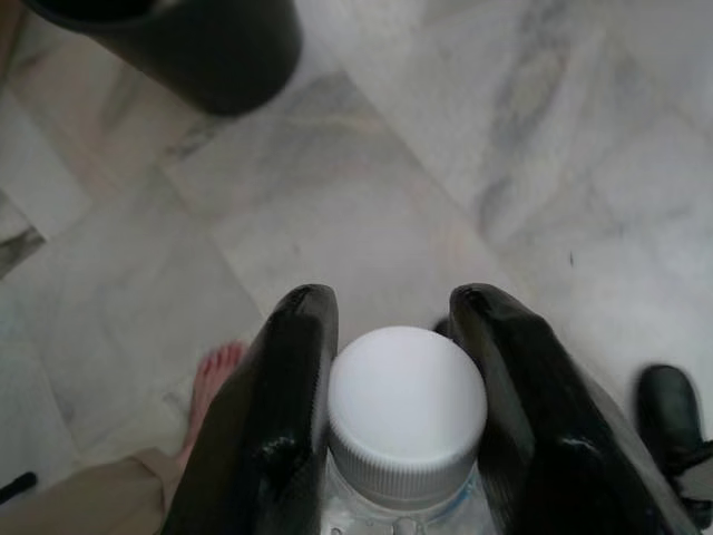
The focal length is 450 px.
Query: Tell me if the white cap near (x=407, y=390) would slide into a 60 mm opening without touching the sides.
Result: Yes.
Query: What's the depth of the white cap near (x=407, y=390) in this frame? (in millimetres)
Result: About 76 mm.
